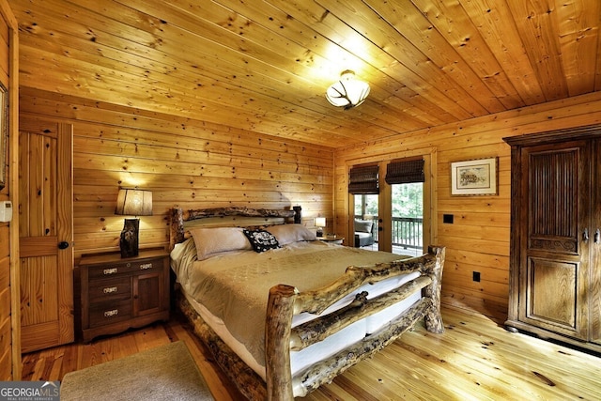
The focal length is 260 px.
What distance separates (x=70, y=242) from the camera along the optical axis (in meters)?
2.51

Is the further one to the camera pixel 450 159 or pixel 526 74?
pixel 450 159

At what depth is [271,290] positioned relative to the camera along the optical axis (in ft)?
4.54

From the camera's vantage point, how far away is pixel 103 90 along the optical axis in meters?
2.54

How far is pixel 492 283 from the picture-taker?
3160mm

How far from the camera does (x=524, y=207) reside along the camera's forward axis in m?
2.62

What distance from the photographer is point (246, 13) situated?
1502mm

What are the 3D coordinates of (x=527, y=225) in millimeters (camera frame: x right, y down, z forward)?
(2281, 255, 2604)

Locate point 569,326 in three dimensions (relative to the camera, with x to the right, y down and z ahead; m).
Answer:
(2.47, 1.16, 2.38)

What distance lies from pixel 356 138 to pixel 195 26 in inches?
125

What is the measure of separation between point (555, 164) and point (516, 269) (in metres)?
1.08

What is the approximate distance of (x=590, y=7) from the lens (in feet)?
4.75

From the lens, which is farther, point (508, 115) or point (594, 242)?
point (508, 115)

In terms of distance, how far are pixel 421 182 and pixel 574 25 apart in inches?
92.8

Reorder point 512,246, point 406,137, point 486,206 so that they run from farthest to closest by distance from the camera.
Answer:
point 406,137
point 486,206
point 512,246

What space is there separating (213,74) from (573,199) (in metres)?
3.39

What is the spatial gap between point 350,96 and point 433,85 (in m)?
0.85

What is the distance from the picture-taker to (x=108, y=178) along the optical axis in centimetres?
290

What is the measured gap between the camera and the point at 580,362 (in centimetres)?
218

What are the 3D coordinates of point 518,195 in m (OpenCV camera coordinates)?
(2.24, -0.05, 2.65)

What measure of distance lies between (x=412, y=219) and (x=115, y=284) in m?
3.87

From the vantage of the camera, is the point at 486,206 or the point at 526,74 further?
the point at 486,206

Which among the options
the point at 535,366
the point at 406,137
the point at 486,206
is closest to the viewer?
the point at 535,366
